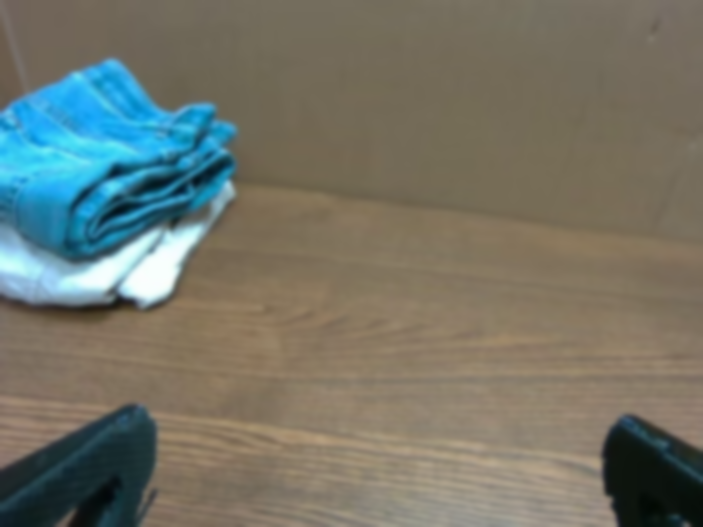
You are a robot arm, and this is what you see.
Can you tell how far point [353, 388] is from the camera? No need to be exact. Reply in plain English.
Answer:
The depth is 13 in.
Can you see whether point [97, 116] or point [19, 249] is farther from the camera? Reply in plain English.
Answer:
That's point [97, 116].
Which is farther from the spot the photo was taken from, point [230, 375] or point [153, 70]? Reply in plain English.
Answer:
Point [153, 70].
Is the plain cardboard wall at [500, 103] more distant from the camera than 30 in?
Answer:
No.
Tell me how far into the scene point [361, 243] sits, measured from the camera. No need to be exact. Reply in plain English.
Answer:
Roughly 20 in.
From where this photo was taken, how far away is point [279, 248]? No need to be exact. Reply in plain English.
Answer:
Maybe 19 in.
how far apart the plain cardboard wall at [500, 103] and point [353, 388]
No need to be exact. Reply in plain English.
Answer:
Around 15 in, point to point.
